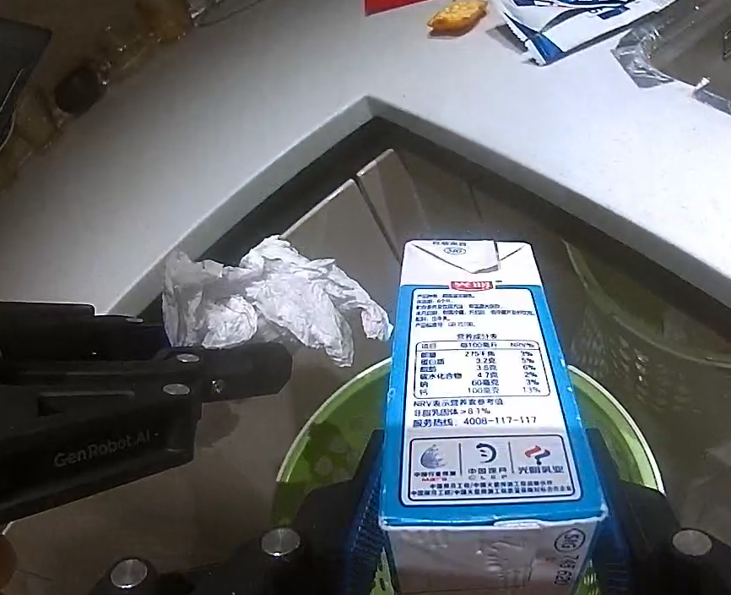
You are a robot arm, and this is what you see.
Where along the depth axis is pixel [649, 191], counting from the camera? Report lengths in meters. Its depth is about 0.194 meters.
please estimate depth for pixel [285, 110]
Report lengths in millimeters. Roughly 357 millimeters from the viewpoint.
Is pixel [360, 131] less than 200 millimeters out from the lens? No.
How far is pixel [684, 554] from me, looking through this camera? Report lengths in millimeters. 60 millimeters from the camera.
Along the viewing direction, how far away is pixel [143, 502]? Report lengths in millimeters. Somewhere near 386 millimeters.
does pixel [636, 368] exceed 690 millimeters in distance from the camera No.
